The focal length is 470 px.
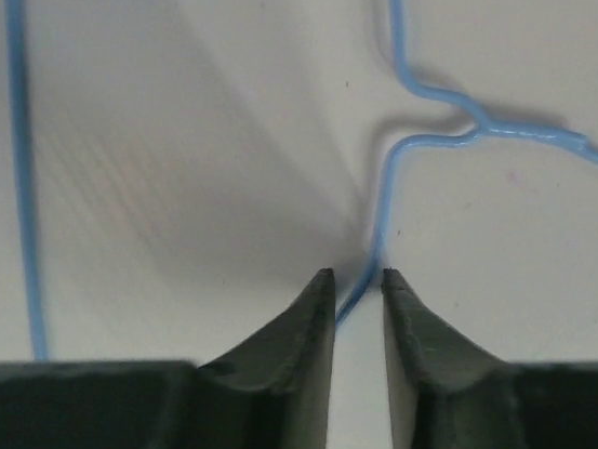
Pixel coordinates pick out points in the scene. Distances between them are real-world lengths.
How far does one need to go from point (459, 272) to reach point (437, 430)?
0.101 m

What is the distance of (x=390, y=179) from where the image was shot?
144 mm

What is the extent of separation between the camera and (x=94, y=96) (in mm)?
153

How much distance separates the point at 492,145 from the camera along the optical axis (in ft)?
0.454

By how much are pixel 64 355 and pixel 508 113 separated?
0.544ft

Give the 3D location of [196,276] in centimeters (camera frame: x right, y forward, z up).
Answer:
(-3.3, 15.7, -1.7)

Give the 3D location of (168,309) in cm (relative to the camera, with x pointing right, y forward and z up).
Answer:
(-4.2, 16.0, -2.8)

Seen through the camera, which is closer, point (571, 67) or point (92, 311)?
point (571, 67)

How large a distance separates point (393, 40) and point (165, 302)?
0.111 meters

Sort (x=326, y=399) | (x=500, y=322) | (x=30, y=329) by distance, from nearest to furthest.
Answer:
1. (x=326, y=399)
2. (x=500, y=322)
3. (x=30, y=329)

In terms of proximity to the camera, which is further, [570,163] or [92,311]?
[92,311]

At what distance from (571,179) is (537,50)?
0.135 ft

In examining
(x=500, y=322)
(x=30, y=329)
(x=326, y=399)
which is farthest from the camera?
(x=30, y=329)

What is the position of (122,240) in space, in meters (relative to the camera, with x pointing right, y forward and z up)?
(-0.056, 0.159, -0.005)

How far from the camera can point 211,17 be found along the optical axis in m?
0.145

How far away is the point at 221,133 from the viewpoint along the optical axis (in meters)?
0.149

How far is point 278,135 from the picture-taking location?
147 mm

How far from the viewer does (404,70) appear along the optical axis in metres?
0.139

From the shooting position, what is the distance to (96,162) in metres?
0.156

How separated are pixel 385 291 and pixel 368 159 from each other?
41 millimetres

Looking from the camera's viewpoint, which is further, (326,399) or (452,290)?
(452,290)

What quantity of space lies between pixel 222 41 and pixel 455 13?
0.071 m

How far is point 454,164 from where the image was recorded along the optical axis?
0.141 metres
